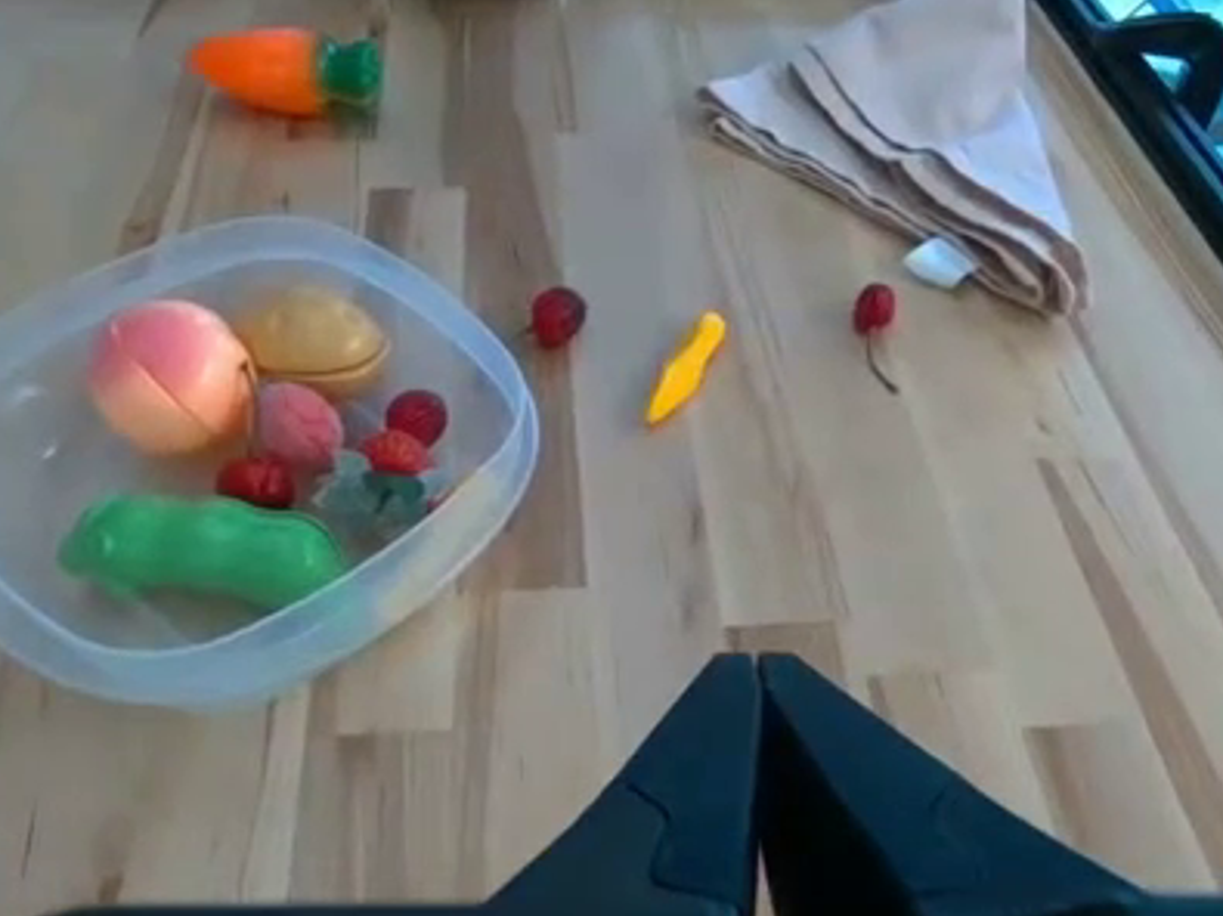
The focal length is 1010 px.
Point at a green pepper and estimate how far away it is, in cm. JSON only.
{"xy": [221, 549], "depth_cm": 29.6}
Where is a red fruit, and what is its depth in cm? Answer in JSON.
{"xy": [419, 416], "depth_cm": 34.5}
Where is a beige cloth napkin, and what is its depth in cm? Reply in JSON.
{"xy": [887, 116], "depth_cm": 50.9}
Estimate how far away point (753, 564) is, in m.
0.348
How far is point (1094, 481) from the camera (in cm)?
38.3
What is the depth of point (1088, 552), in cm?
36.2
